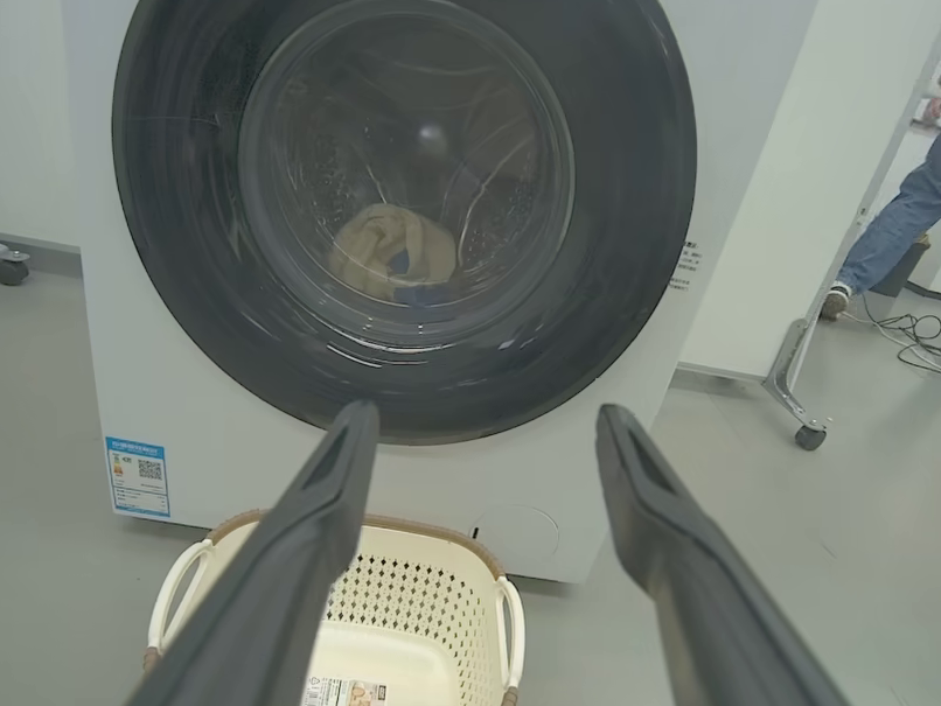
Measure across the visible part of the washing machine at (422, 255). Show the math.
Physical size ≈ 57.6 cm
Opposite edges: (82, 255), (717, 255)
Apparent size = 717 - 82 = 635 px
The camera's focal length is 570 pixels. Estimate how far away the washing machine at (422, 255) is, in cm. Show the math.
Distance from the camera = focal length · physical size / apparent size = 570 · 57.6 / 635 = 51.7 cm
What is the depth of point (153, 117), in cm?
42.9
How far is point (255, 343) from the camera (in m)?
0.526
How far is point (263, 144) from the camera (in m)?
0.486
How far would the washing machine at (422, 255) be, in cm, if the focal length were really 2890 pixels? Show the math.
Distance from the camera = focal length · physical size / apparent size = 2890 · 57.6 / 635 = 262.1 cm
